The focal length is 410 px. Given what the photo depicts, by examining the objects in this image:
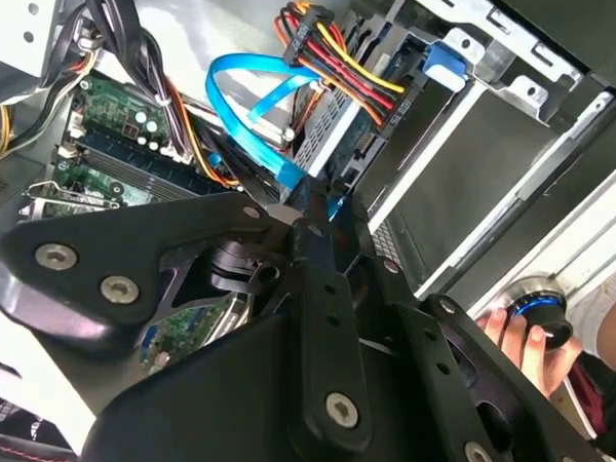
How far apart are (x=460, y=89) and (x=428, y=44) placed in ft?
0.071

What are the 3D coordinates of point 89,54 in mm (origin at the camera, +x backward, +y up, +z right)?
(-260, 114, -142)

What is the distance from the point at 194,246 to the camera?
9.1cm

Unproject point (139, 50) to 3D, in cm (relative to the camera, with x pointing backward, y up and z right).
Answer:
(-21.8, 9.8, -9.1)

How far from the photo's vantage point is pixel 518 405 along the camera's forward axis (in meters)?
0.092

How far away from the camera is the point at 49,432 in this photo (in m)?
0.307

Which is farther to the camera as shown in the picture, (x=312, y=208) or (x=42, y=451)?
(x=42, y=451)

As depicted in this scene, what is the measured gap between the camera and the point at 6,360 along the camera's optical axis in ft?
0.230

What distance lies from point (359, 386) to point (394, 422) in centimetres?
1.2

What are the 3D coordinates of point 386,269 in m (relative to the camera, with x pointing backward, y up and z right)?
(-0.124, -0.012, 0.024)

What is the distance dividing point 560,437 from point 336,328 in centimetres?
5.3

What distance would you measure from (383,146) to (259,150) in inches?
2.33

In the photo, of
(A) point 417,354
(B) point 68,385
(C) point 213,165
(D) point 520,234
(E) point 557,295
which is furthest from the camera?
(E) point 557,295

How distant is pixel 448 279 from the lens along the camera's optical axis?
0.677 ft

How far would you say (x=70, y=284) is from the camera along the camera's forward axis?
0.064 metres

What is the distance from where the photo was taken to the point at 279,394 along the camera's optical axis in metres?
0.069

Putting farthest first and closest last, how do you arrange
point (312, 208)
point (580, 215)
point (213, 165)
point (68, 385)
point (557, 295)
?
1. point (557, 295)
2. point (580, 215)
3. point (213, 165)
4. point (312, 208)
5. point (68, 385)

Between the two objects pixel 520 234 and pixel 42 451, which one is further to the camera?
pixel 42 451

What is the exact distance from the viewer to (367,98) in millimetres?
168

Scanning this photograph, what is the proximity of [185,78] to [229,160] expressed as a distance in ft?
0.296

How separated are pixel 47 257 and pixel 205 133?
211mm

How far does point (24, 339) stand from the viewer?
0.065 m

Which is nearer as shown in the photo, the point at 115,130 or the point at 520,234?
the point at 520,234
